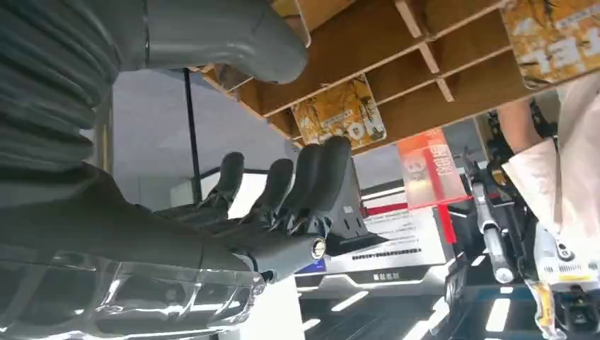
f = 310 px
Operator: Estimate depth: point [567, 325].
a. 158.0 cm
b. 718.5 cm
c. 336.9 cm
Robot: a. 158.0 cm
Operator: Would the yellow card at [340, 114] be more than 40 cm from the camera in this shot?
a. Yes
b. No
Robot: b. No
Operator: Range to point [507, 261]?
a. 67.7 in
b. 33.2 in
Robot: a. 67.7 in
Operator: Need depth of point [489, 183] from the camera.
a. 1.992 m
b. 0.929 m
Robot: a. 1.992 m
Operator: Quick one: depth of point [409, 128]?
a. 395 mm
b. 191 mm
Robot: b. 191 mm
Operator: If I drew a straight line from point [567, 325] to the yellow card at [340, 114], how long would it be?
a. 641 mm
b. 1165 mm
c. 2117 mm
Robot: c. 2117 mm
